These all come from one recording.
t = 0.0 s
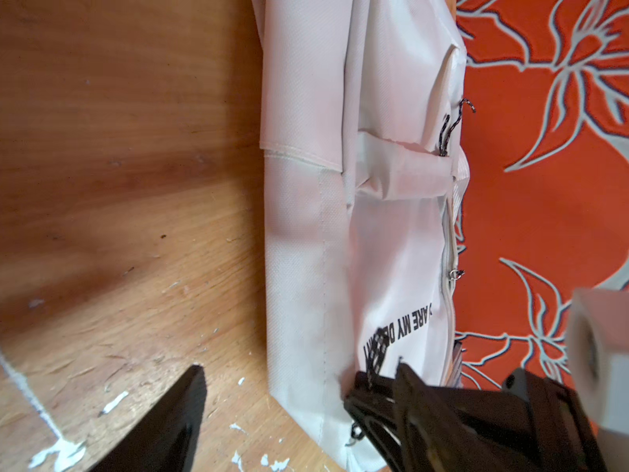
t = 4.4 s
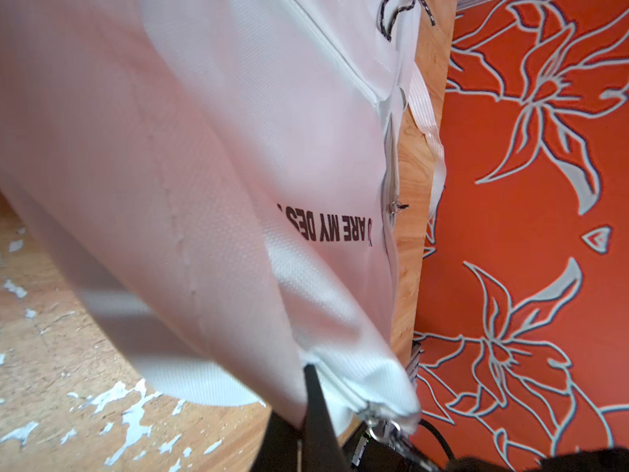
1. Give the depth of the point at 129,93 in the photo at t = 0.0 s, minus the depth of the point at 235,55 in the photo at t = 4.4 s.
-3.2 cm
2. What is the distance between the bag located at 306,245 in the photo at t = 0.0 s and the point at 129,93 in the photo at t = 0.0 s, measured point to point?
about 10.3 cm
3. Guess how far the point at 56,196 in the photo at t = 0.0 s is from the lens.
about 9.1 cm
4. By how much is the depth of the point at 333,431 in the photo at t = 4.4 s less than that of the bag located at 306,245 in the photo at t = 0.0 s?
7.5 cm
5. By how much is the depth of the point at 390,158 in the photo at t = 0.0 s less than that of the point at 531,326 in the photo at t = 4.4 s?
34.7 cm
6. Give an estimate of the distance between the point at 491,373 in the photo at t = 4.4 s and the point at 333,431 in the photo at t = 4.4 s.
about 67.9 cm
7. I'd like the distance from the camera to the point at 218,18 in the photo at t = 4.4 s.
about 12.8 cm
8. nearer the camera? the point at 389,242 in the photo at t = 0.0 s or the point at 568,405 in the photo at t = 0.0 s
the point at 568,405 in the photo at t = 0.0 s
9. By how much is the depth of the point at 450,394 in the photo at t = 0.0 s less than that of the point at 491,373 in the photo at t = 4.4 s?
45.3 cm
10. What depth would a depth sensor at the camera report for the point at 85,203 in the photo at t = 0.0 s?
about 9.8 cm
